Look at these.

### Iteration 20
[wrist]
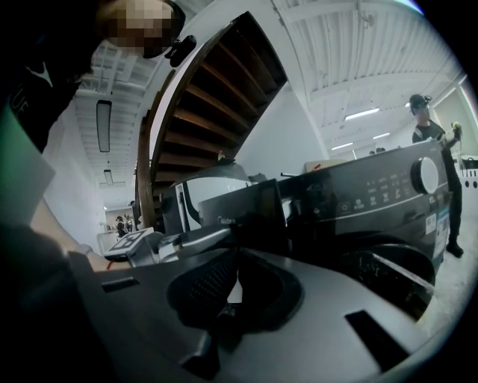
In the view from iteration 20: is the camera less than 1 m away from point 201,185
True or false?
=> True.
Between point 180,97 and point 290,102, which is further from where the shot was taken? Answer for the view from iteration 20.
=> My answer is point 290,102.

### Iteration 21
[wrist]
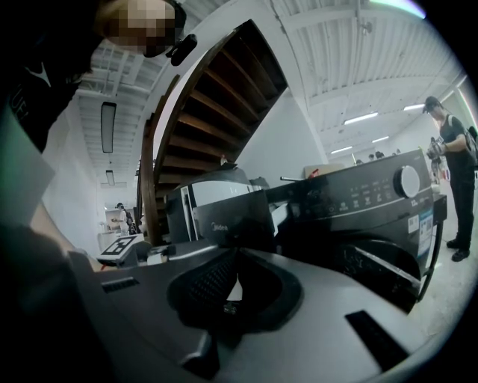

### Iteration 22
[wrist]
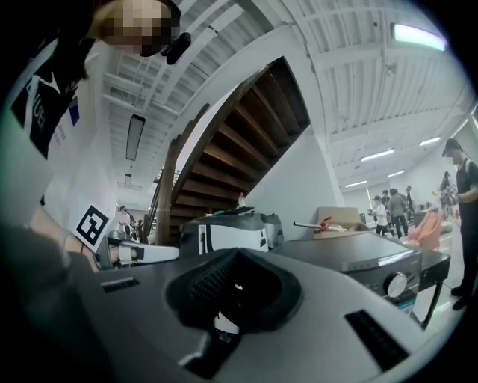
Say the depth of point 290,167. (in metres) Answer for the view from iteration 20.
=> The camera is 1.57 m from point 290,167.
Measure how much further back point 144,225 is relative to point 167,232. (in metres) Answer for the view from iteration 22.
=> Point 144,225 is farther by 1.03 m.
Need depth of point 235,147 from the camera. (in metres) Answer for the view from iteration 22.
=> 1.38 m, roughly.
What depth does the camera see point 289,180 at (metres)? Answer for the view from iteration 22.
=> That's 1.76 m.
